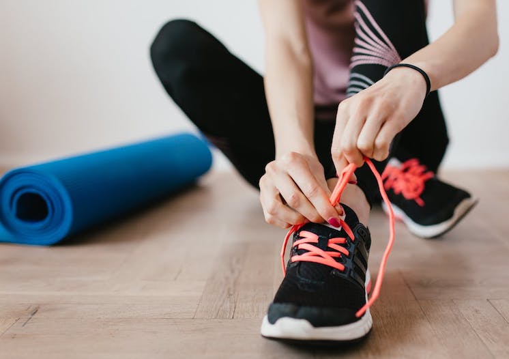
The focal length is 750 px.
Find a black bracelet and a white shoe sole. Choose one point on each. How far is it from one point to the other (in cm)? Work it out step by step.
Black bracelet: pixel (416, 69), depth: about 76.9 cm
White shoe sole: pixel (317, 332), depth: about 71.0 cm
Offset across the image: about 27.9 cm
Depth offset = 76.9 - 71.0 = 5.9 cm
Total distance = sqrt(offset across the image^2 + depth offset^2) = sqrt(27.9^2 + 5.9^2) = 28.5 cm
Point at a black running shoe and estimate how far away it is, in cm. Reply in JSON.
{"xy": [323, 286], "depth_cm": 75.0}
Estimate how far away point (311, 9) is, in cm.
115.3
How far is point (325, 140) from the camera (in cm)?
115.3
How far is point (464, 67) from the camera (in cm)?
83.4
